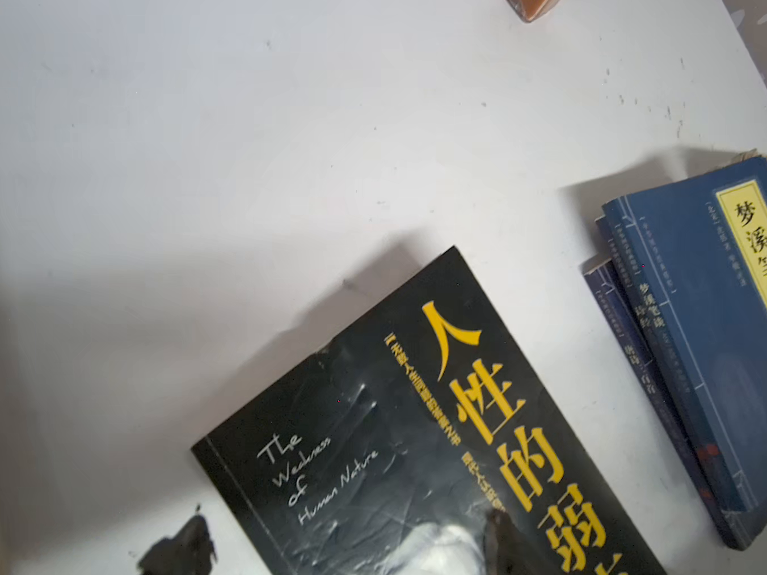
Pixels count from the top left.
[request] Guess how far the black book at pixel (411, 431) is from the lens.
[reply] 170 mm
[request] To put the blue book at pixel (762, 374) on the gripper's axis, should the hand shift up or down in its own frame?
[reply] down
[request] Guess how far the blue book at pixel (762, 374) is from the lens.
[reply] 239 mm
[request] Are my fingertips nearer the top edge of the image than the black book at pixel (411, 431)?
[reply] no
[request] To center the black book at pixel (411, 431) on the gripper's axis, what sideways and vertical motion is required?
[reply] 30 mm right, 32 mm down
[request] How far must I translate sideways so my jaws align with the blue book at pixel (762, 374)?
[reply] 264 mm right
